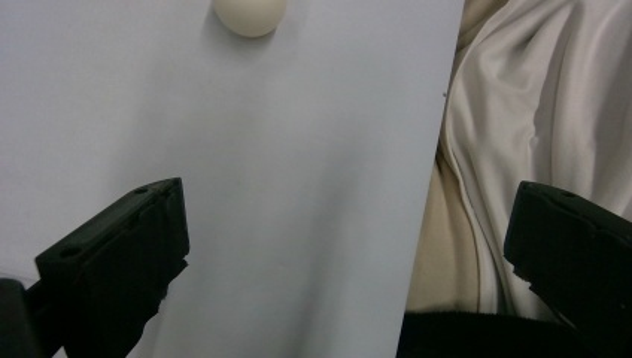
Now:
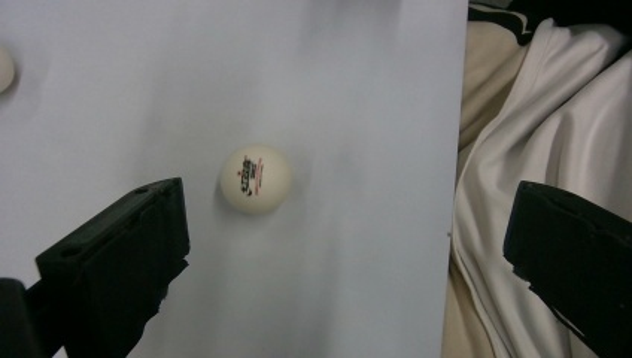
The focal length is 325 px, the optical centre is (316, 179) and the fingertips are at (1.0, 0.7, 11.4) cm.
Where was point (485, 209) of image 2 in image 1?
[482, 94]
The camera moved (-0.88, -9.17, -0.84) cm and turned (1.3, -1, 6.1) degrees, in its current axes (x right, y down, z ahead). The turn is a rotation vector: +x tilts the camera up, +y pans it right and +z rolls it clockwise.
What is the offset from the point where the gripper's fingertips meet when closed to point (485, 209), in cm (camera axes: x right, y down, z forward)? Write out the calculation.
In image 1: (482, 94)
Lens distortion: small
With the camera's turn undone = (482, 94) rotated by (-1.3, 1, -6.1) degrees = (478, 84)
Disparity in y = 84 - 209 = -125 px
Pixels from centre = 84 - 179 = -95 px
Depth = (focal length * move down - pixels from centre * move ahead) / disparity = (325 * (-9.17) - (-95) * (-0.84)) / (-125) = (-2980.25 - 79.8) / (-125) = -3060.05 / (-125) = 24.5 cm
Right of the camera = (x - centre x) * depth / focal length = (485 - 316) * 24.5 / 325 = 12.7 cm
Down from the camera = (y - centre y) * depth / focal length = (209 - 179) * 24.5 / 325 = 2.3 cm
Offset = (right, down, depth) - fingertips = (12.7, 2.3, 24.5) - (1.0, 0.7, 11.4) = (11.7, 1.6, 13.1) cm
Between the fingers? no
